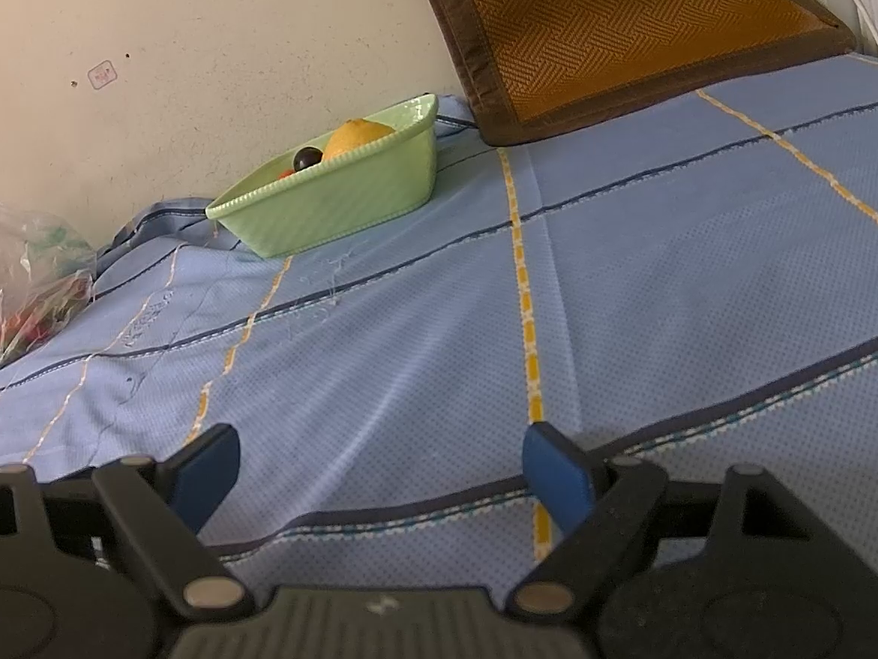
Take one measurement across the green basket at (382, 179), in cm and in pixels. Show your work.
True size ≈ 15.0 cm
Opposite edges: (228, 228), (434, 145)
Apparent size = √((434 - 228)² + (228 - 145)²) = 222 px
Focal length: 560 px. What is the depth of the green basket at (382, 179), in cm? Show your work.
Distance from the camera = focal length · true size / apparent size = 560 · 15.0 / 222 = 37.8 cm
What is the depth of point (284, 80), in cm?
51.8
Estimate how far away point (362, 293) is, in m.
0.286
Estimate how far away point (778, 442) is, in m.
0.115
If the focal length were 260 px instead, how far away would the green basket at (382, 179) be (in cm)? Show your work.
Distance from the camera = focal length · true size / apparent size = 260 · 15.0 / 222 = 17.6 cm
